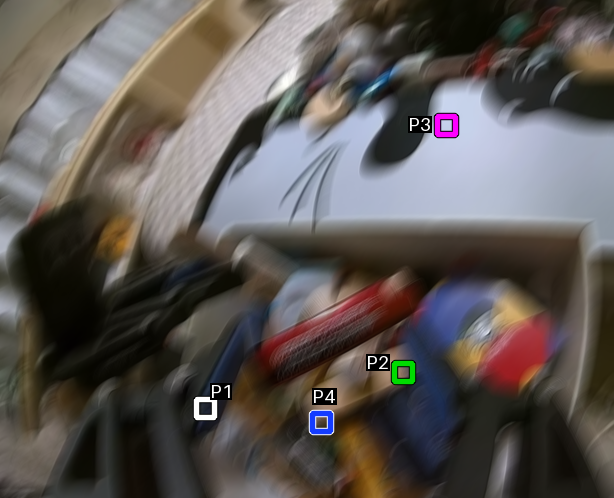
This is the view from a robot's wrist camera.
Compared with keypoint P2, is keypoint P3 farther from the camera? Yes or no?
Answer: Yes
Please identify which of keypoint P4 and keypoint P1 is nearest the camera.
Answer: Keypoint P1
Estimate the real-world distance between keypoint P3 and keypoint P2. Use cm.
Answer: 20.8 cm
